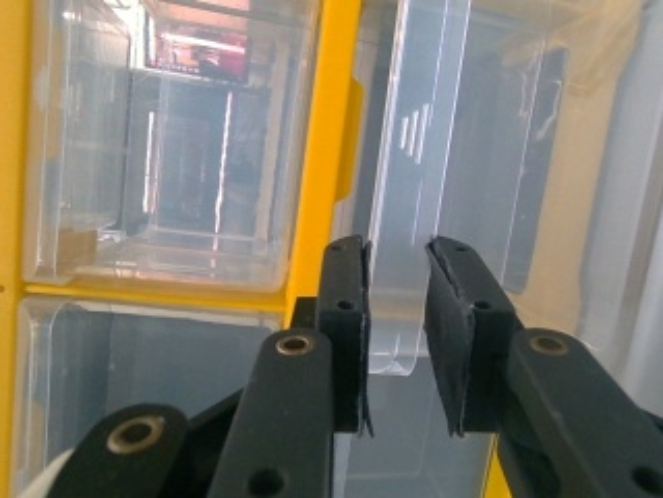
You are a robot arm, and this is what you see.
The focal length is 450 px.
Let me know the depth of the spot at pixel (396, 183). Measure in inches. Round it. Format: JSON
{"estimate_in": 3}
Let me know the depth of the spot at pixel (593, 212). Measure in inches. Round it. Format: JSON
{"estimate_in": 7}
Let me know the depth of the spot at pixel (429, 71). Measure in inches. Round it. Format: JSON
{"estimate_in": 3}
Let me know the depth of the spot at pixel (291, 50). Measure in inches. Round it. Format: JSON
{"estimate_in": 6}
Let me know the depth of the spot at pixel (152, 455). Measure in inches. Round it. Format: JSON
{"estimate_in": 2}
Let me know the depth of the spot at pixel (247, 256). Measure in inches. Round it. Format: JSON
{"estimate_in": 6}
